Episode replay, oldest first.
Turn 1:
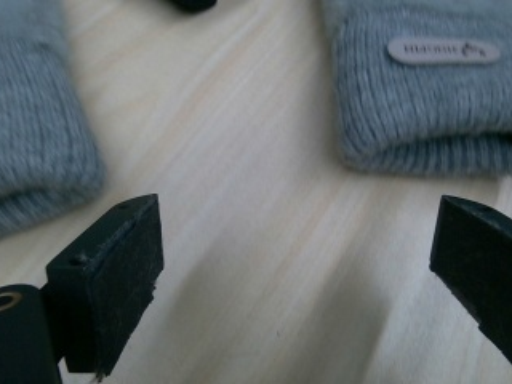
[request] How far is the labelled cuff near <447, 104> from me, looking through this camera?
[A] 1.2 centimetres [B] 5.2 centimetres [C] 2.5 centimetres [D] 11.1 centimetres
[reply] [D] 11.1 centimetres
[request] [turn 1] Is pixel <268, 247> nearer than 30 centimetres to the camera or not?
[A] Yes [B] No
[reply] [A] Yes
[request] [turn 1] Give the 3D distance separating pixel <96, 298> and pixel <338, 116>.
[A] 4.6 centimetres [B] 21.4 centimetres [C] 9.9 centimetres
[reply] [C] 9.9 centimetres
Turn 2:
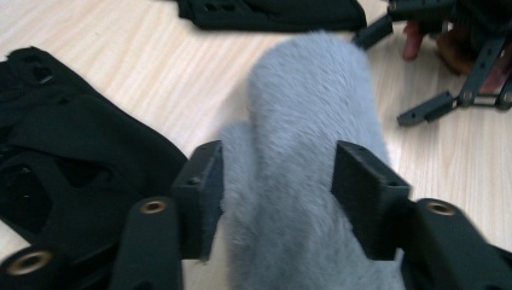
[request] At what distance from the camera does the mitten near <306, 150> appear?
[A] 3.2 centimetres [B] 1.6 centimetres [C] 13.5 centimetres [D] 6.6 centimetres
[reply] [C] 13.5 centimetres
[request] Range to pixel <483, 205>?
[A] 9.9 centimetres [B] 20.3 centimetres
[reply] [B] 20.3 centimetres
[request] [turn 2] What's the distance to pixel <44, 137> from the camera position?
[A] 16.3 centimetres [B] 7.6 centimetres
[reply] [A] 16.3 centimetres
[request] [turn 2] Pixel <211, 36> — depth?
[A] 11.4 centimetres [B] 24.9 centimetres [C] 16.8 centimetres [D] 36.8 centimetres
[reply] [B] 24.9 centimetres
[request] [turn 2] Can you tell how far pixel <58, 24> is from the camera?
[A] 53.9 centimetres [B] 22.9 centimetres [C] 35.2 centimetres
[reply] [B] 22.9 centimetres
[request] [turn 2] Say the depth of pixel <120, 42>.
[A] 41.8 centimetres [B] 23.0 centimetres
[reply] [B] 23.0 centimetres
